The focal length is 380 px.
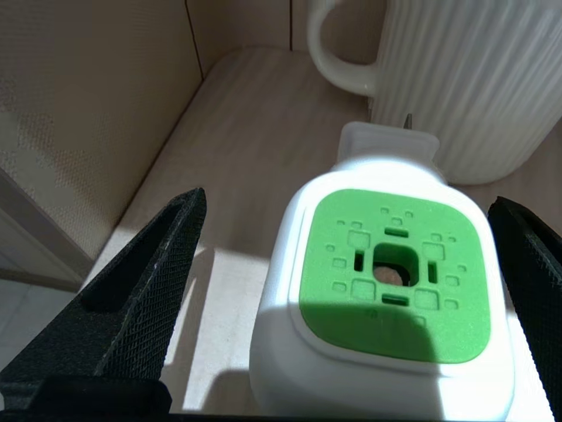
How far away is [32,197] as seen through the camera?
137mm

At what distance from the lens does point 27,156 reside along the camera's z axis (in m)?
0.13

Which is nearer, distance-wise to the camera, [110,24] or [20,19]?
[20,19]

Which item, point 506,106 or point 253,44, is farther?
point 253,44

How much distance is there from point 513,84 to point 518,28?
23 mm

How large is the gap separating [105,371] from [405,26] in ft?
0.50

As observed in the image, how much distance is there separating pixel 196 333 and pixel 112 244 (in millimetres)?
58

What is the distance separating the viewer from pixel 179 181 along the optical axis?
7.76 inches

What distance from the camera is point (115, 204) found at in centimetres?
18.1

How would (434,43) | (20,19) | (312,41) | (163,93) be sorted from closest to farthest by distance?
(20,19)
(434,43)
(312,41)
(163,93)

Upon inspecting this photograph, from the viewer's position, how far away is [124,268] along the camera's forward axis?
0.09 metres

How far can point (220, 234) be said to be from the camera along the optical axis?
181mm

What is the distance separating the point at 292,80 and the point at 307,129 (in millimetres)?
43

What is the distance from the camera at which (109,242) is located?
0.590 ft

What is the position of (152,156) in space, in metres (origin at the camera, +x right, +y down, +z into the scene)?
(-0.065, -0.028, 0.203)

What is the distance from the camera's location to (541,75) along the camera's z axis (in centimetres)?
13.0

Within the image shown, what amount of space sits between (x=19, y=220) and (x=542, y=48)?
19.5 cm

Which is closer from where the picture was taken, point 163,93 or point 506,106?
point 506,106

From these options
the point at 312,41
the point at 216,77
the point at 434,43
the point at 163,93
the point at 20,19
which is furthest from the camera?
the point at 216,77

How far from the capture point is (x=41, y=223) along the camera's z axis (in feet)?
0.49

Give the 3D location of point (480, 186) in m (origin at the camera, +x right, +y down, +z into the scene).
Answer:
(0.103, -0.013, 0.189)

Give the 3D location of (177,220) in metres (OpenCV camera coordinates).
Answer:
(-0.027, 0.003, 0.102)

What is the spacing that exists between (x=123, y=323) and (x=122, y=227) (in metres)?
0.12
